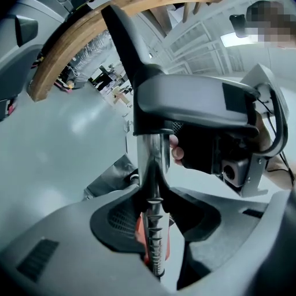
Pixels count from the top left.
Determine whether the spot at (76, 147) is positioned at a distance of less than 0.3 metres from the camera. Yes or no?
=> no
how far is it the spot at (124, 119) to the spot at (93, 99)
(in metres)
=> My estimate is 1.29 metres.
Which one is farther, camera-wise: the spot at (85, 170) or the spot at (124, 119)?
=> The spot at (124, 119).
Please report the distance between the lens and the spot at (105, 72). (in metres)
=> Roughly 2.07 metres.
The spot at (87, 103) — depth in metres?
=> I'd say 1.22 metres.
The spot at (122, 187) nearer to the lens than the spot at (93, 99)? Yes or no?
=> yes
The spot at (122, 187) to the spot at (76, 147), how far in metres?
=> roughly 0.56 metres
